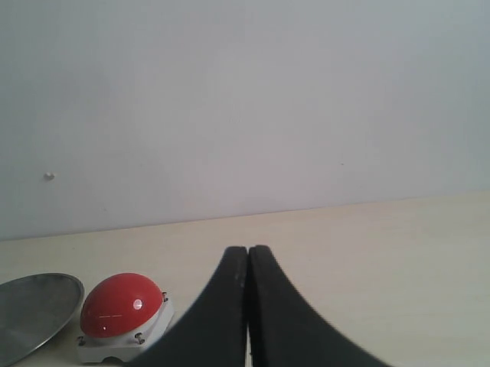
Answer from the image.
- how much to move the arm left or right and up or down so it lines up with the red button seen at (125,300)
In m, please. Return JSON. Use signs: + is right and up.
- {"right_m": -0.128, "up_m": -0.204}
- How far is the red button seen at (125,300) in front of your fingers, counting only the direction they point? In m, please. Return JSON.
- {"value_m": 0.238}
